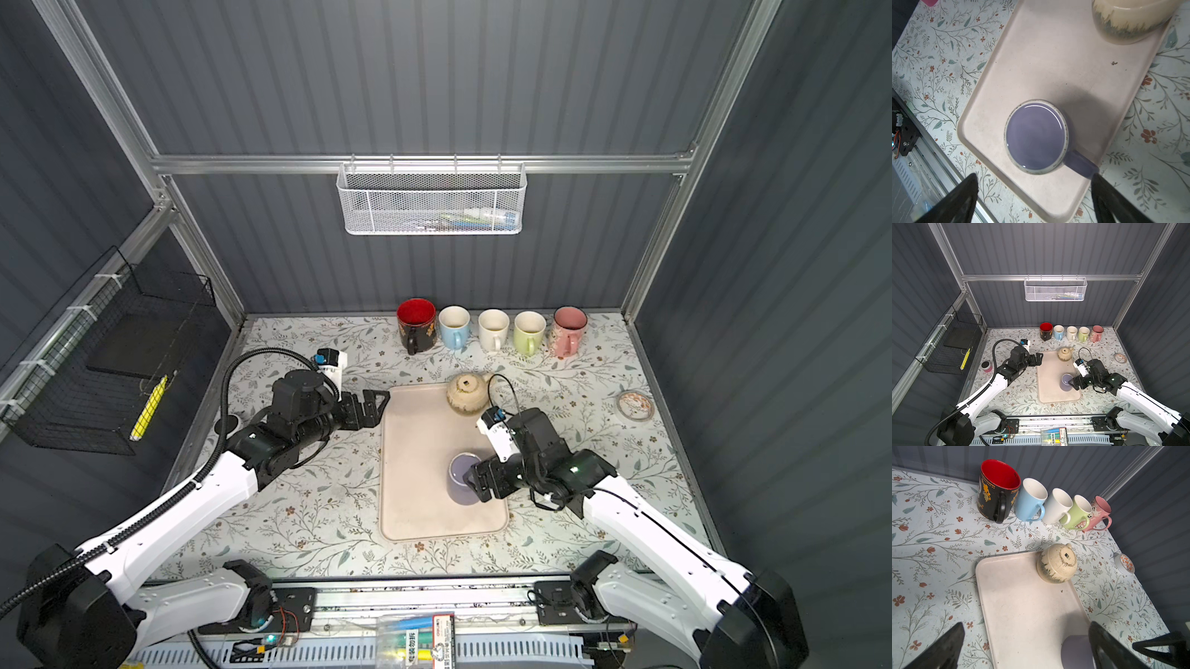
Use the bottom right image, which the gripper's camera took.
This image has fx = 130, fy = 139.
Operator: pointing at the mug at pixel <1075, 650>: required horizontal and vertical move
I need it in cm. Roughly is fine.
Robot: Depth aside, aligning with the mug at pixel <1075, 650> needs a move of 10 cm right and 19 cm down.
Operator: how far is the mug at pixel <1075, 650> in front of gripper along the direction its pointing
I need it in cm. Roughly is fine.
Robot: Along the tool axis, the mug at pixel <1075, 650> sits beyond the tool tip by 9 cm.
